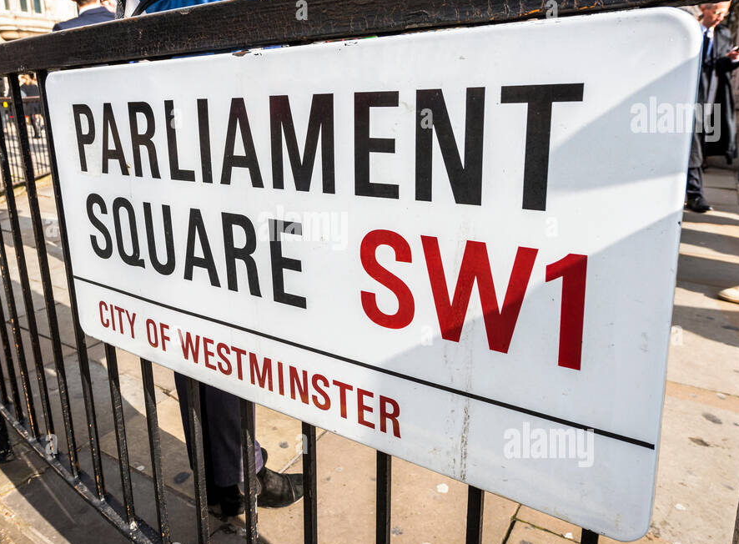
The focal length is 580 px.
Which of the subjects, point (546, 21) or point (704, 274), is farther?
point (704, 274)

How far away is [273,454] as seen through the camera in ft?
7.84

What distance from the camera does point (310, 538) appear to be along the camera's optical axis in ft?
3.72

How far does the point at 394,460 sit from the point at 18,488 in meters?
1.49

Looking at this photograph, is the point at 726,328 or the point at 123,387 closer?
the point at 123,387

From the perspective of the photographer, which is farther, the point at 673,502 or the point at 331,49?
the point at 673,502

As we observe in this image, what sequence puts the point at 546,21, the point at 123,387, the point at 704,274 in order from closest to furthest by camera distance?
the point at 546,21, the point at 123,387, the point at 704,274

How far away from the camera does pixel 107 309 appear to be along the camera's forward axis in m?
1.35

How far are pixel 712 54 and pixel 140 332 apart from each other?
21.6 feet

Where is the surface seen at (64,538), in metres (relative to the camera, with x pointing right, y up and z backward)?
(-1.05, -0.92, -1.89)

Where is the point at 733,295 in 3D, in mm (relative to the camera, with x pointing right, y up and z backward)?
(2335, -153, -4045)

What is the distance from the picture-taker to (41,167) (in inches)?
325

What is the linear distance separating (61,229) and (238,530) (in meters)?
1.17

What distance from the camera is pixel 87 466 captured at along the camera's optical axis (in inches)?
85.3

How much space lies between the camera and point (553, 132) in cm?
70

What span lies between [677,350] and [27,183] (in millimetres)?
3268

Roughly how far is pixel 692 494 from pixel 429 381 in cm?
179

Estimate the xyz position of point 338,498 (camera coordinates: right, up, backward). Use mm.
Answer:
(-120, -825, -2108)

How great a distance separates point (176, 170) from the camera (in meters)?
1.09

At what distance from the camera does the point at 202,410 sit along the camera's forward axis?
1799 millimetres

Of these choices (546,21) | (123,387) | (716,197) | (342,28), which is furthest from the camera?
(716,197)

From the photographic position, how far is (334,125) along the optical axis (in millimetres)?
862

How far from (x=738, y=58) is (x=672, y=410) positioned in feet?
16.7
